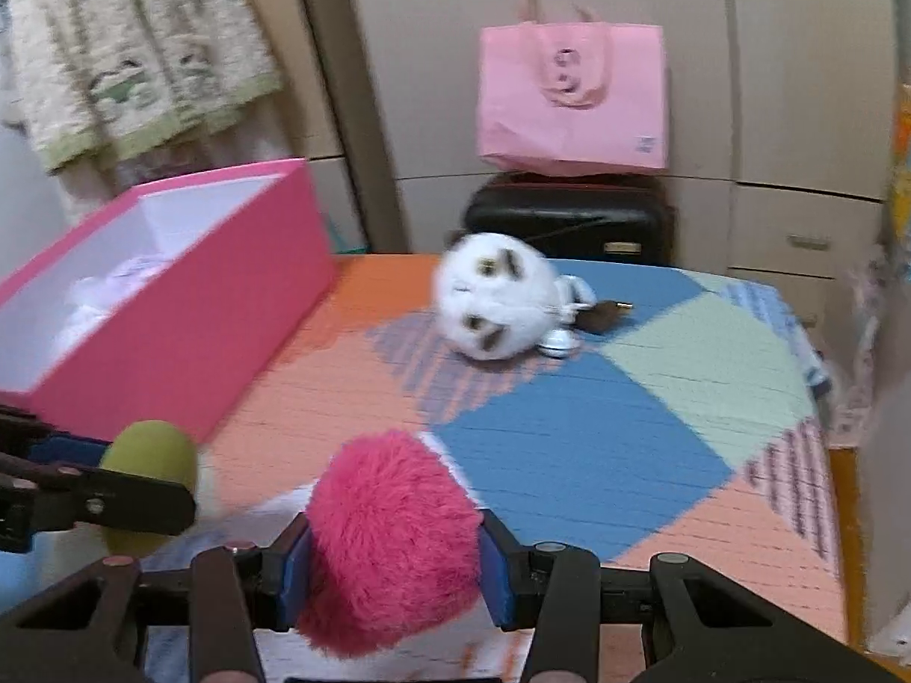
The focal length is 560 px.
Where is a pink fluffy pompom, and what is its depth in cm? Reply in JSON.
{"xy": [394, 560], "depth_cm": 12.9}
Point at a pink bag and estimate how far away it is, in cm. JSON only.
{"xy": [572, 99], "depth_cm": 78.3}
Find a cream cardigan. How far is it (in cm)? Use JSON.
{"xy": [137, 37], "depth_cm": 83.0}
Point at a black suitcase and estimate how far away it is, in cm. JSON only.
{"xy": [606, 217], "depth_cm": 80.4}
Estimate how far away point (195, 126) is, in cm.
101.5
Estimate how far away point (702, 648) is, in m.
0.057
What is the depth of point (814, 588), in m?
0.181
